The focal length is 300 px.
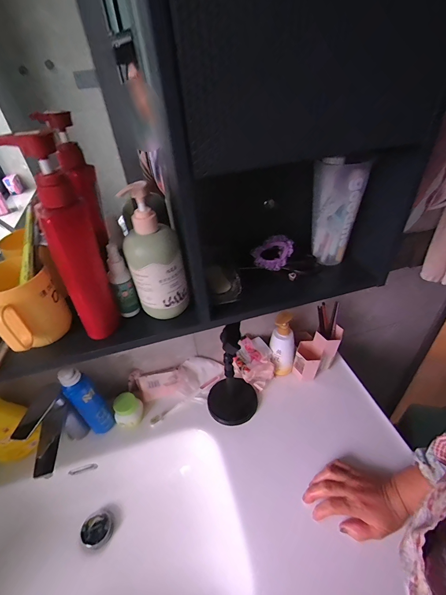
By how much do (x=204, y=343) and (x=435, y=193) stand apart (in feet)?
1.854

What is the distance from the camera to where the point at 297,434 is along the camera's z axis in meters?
0.653

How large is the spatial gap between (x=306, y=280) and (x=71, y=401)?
19.31 inches

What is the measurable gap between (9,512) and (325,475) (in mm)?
614

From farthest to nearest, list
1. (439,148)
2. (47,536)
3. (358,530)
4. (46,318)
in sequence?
(47,536) > (439,148) > (358,530) > (46,318)

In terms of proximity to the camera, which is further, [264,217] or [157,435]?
[157,435]

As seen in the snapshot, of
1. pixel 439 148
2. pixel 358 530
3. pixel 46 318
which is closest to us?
pixel 46 318

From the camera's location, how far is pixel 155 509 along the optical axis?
657 millimetres

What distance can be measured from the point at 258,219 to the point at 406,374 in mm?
1017

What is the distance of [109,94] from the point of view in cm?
34.3

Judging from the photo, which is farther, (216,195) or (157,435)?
(157,435)

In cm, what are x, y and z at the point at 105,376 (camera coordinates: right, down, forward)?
(-26.3, 17.7, 66.4)

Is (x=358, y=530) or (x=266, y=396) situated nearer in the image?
(x=358, y=530)

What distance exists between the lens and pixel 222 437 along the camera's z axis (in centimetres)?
63.9

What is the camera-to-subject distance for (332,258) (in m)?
0.520

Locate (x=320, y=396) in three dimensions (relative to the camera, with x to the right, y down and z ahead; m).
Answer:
(0.226, 0.228, 0.685)

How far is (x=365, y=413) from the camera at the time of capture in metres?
0.644

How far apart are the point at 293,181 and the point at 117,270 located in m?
0.303

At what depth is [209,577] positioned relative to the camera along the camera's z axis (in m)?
0.520

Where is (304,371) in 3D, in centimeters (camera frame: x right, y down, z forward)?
(18.7, 16.9, 67.8)

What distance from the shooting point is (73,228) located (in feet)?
1.130

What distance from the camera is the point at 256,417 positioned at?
67.0 centimetres

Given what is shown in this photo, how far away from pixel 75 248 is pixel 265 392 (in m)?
0.520
